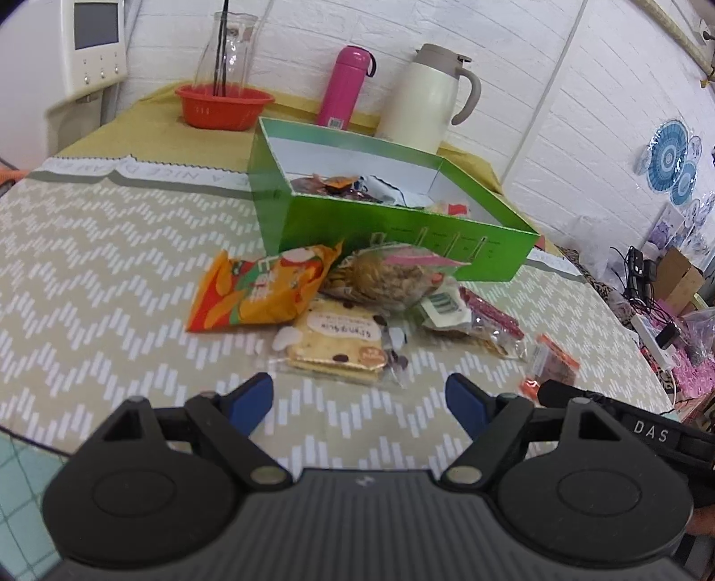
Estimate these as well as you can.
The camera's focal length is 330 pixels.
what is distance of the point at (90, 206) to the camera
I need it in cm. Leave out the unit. 22
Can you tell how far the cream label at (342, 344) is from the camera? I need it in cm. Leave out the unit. 19
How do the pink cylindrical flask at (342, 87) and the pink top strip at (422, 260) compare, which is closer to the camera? pink top strip
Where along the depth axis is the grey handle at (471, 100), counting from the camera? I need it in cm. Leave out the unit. 51
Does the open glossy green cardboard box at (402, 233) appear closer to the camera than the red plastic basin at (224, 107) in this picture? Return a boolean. True
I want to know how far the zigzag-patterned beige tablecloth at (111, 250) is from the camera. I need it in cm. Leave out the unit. 20
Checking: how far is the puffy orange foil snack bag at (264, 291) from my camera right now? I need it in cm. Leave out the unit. 19
